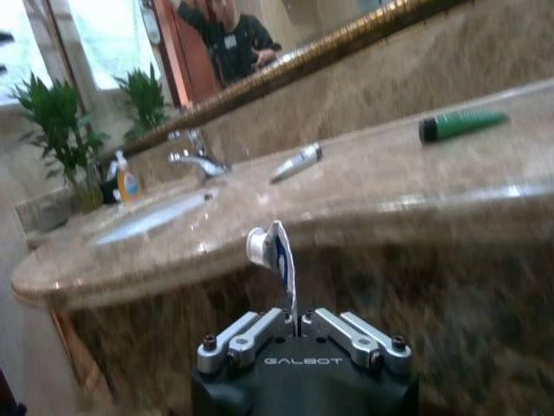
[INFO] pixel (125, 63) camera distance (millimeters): 1676
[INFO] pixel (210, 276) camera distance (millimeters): 364
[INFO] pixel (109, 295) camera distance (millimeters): 408
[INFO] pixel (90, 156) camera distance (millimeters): 1282
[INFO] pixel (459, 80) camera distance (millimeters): 520
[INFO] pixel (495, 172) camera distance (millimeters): 252
